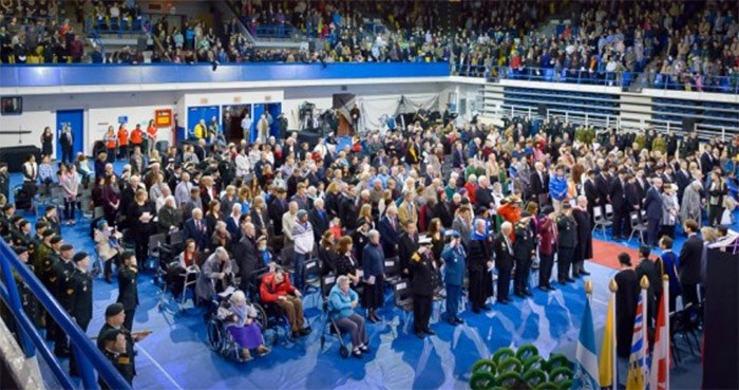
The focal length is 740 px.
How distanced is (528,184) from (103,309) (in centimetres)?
1110

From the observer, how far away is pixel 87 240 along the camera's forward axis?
1599 cm

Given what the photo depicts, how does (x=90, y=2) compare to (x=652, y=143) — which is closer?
(x=652, y=143)

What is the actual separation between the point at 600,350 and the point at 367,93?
25.8 metres

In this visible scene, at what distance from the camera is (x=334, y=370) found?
33.1 feet

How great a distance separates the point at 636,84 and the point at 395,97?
11.5 meters

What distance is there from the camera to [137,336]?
356 inches

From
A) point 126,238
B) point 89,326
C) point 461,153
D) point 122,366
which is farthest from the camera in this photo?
point 461,153

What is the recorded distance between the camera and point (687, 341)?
1078cm

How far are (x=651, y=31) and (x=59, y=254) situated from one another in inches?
1117

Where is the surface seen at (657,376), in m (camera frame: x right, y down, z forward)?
(3.48, 2.20, 8.96)

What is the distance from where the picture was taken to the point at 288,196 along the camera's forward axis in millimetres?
17344

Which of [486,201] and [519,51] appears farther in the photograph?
[519,51]

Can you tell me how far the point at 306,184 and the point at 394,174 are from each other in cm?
221

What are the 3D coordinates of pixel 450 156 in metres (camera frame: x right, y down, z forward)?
(2.53, -1.19, 23.17)

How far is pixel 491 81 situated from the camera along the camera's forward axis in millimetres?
35250

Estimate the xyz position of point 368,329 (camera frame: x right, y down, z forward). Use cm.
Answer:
(-1, 211, 1166)

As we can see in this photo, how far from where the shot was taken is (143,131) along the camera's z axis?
2770cm

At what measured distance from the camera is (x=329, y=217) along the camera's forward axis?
14750mm

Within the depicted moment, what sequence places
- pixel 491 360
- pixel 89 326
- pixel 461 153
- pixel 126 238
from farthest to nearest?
pixel 461 153 > pixel 126 238 > pixel 89 326 > pixel 491 360

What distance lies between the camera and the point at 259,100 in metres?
31.1

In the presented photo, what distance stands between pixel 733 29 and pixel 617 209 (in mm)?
16581

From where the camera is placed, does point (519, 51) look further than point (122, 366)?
Yes
